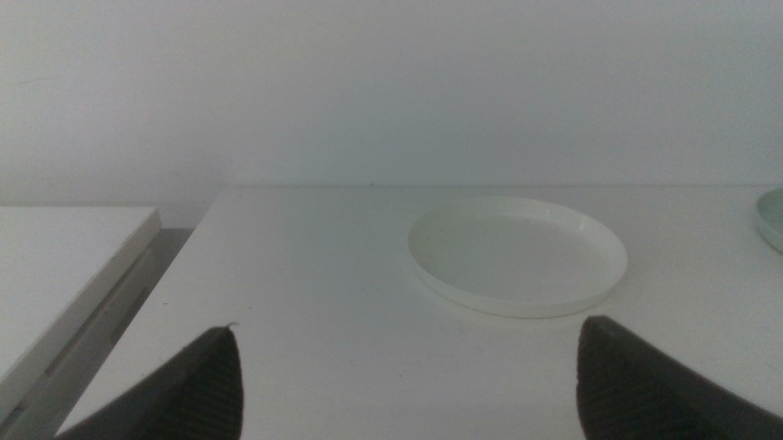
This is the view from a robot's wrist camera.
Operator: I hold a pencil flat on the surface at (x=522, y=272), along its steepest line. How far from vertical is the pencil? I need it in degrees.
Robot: 90 degrees
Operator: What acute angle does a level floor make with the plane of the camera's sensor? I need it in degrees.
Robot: 63 degrees
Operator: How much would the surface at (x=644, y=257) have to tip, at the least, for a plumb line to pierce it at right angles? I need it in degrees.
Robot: 0 degrees
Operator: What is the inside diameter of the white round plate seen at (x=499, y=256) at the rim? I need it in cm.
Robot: 18 centimeters
